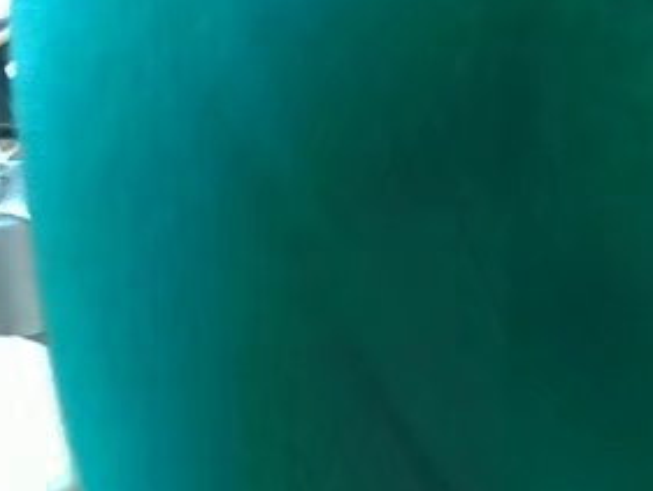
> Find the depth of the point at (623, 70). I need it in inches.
It's 2 in away.
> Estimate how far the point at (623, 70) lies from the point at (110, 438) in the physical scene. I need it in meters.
Around 0.03 m, point to point.
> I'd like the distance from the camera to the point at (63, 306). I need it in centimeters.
5 cm from the camera.
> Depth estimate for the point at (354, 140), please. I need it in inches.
I'd estimate 2 in.
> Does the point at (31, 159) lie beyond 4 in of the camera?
No.
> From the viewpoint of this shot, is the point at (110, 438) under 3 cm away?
No.
